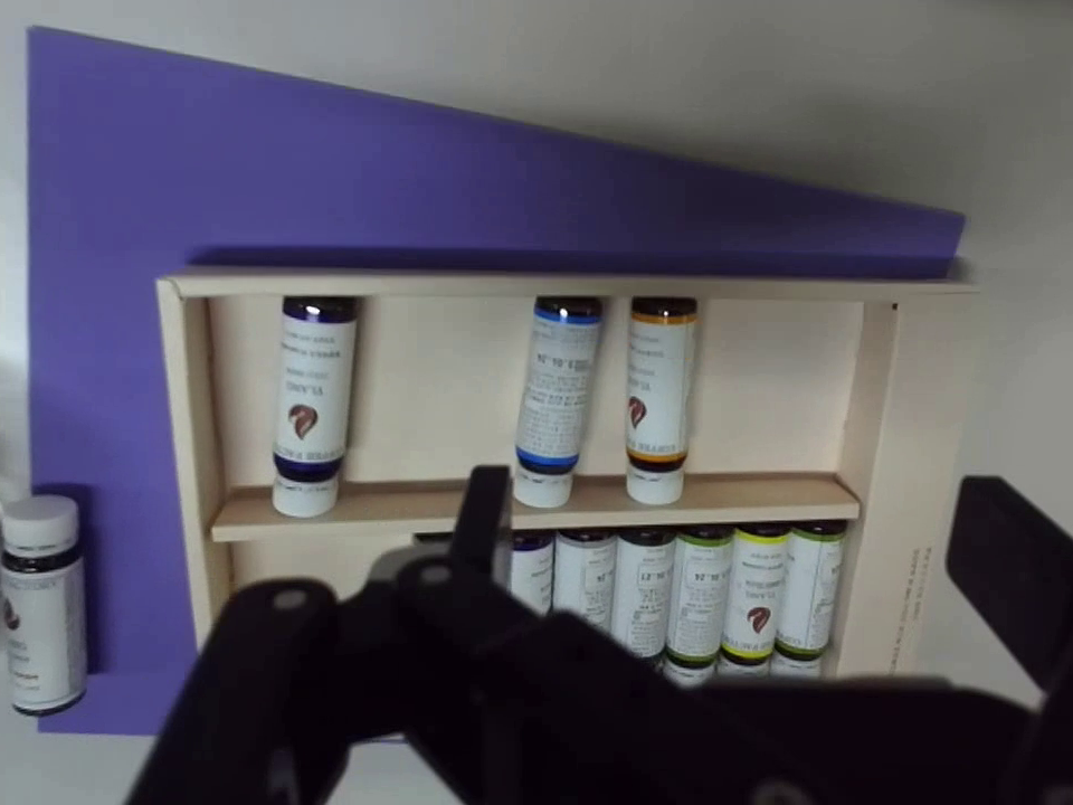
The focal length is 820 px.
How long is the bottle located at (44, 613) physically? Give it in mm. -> 80 mm
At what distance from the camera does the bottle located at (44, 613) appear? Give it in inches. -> 11.2 in
